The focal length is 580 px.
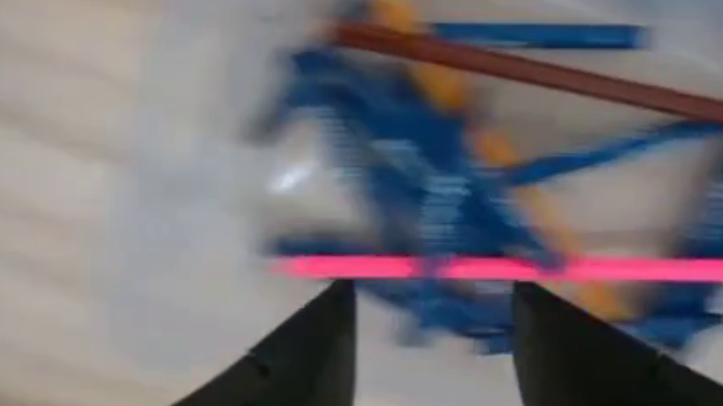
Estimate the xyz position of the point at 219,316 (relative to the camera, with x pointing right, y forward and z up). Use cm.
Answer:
(-5.6, 23.2, -4.5)

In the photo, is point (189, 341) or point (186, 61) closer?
point (186, 61)

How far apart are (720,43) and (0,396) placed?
1.023 ft

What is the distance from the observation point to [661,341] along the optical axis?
20.4 cm

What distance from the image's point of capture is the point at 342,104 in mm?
195

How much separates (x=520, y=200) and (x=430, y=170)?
36 millimetres

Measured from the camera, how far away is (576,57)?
0.190 meters

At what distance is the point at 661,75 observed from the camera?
19.0 cm

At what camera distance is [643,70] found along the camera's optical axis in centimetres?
19.0

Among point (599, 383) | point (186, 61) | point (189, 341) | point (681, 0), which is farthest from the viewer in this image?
point (189, 341)

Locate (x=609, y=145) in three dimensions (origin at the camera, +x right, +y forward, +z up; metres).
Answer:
(0.084, 0.191, 0.019)

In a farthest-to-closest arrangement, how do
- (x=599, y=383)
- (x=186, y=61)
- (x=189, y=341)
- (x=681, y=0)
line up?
(x=189, y=341), (x=186, y=61), (x=681, y=0), (x=599, y=383)

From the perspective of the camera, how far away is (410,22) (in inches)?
7.10

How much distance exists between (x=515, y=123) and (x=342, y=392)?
13.8 cm

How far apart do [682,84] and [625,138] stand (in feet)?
0.084

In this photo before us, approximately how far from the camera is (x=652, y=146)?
0.191 metres

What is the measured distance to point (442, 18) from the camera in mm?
193

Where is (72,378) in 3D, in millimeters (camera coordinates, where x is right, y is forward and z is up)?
(-121, 245, -74)

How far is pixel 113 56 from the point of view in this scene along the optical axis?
0.209 meters

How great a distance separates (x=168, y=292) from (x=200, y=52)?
0.094 m

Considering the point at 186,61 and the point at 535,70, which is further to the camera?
the point at 186,61

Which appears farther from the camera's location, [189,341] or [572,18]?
[189,341]

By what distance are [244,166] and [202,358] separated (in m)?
0.083
